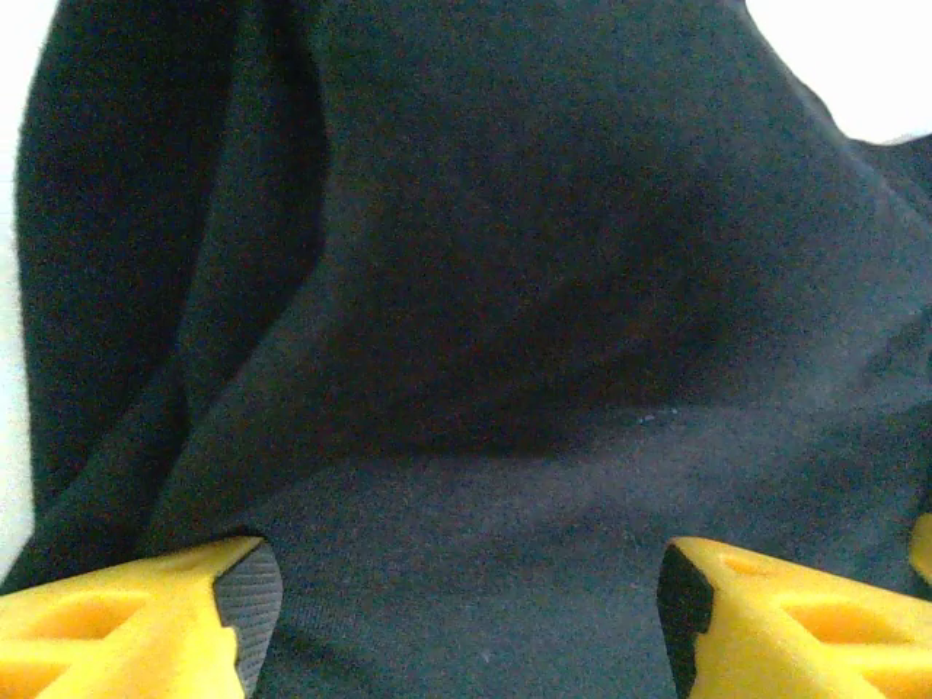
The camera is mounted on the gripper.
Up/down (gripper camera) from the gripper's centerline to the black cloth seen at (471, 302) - Up
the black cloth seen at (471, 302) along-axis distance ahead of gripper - 3.2 cm
